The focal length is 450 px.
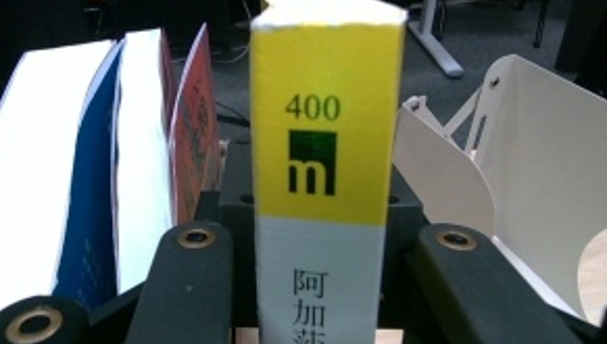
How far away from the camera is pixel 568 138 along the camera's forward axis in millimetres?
343

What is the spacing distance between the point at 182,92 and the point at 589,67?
170.6 centimetres

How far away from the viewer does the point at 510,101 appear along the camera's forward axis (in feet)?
1.24

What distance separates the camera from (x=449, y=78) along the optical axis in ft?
6.11

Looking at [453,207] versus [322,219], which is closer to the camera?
[322,219]

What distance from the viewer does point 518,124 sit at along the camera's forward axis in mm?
379

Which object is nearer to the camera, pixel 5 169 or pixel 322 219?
pixel 322 219

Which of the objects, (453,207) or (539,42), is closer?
(453,207)

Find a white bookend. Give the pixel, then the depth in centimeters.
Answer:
(553, 178), 36.7 centimeters

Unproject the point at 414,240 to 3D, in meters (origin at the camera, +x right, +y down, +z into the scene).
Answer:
(0.019, 0.012, 0.082)

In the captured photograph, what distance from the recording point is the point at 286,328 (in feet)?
0.24

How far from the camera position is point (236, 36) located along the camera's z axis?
2128mm

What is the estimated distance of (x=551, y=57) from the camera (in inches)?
77.13

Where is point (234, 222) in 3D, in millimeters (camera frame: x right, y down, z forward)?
(-12, 9, 80)

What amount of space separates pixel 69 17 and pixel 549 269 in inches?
58.96

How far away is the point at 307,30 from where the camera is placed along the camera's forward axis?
0.173 feet

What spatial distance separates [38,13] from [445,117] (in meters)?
1.41

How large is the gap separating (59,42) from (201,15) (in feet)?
2.06
